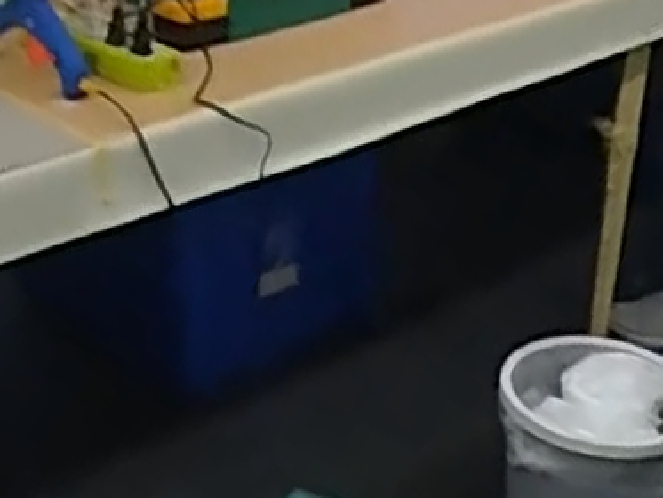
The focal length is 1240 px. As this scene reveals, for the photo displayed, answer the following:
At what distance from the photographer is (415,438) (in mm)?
1997

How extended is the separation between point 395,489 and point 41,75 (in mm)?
904

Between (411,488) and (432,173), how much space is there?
0.612m

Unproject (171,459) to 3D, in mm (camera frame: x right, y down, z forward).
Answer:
(-234, 308, 1787)

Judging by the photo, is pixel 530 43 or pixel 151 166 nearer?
pixel 151 166

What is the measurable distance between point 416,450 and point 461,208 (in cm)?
53.8

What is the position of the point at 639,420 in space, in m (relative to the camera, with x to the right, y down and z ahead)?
(0.435, 0.243, 1.754)

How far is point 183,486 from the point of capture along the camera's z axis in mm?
1782

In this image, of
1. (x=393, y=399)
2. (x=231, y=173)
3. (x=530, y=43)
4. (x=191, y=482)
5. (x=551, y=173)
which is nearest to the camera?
(x=231, y=173)

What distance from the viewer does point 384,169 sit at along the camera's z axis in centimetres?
224.7

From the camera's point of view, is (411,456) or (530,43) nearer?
(530,43)

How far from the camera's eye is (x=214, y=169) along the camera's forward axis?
50.61 inches

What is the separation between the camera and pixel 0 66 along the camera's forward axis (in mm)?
1379

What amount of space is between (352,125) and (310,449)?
62.0cm

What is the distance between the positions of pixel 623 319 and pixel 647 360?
2.016ft

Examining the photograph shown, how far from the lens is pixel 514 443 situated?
171.4 centimetres

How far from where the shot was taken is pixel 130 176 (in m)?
1.213

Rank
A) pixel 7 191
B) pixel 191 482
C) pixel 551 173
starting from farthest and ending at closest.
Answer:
pixel 551 173
pixel 191 482
pixel 7 191

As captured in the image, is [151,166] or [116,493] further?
[116,493]

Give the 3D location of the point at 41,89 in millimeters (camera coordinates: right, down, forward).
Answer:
(-325, -178, 1391)

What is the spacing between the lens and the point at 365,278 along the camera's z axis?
2.359 m

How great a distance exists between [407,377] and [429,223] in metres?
0.439

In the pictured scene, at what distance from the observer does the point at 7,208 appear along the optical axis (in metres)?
1.147
